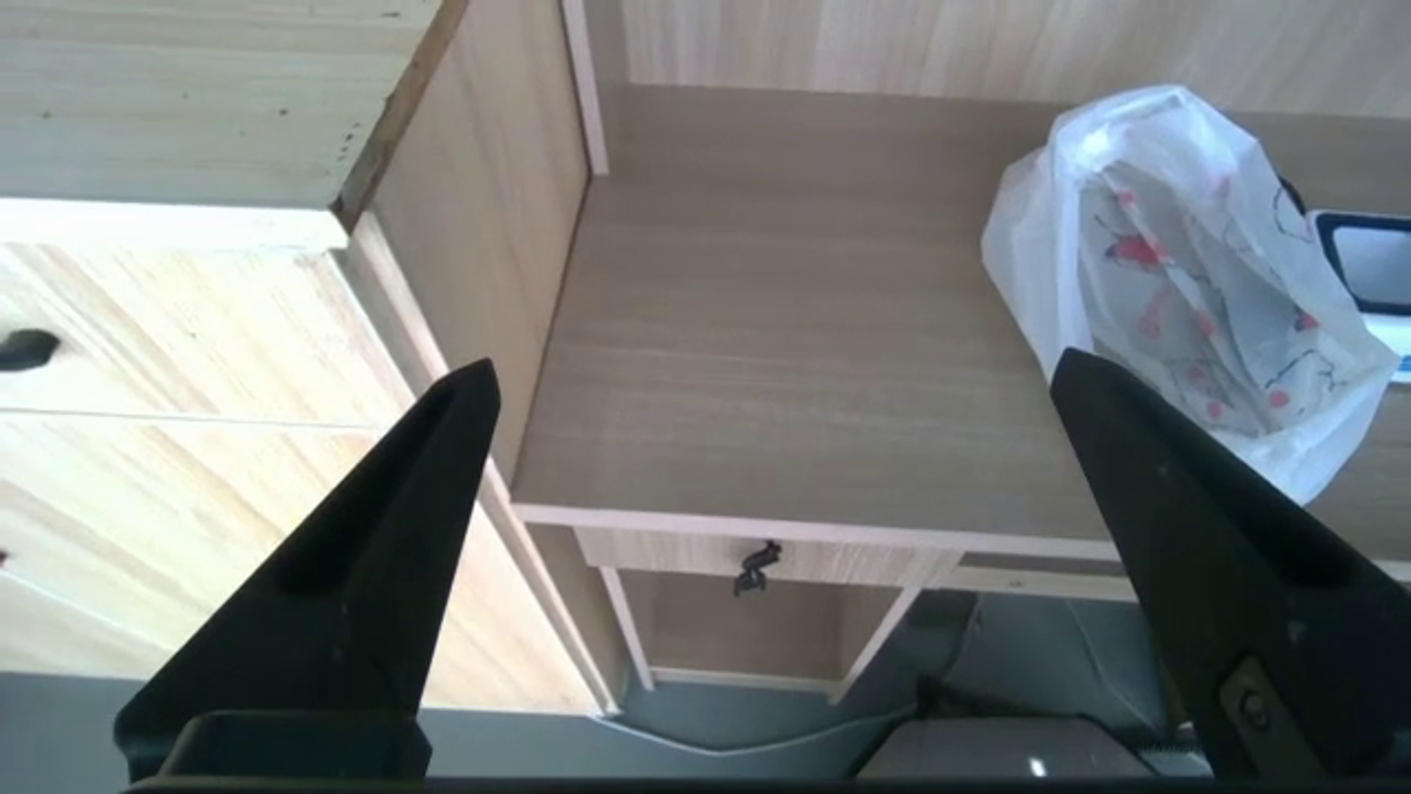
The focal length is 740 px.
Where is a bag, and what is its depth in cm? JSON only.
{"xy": [1193, 252], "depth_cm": 56.6}
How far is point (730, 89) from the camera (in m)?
0.71
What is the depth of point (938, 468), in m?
0.48
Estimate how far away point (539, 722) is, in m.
1.04
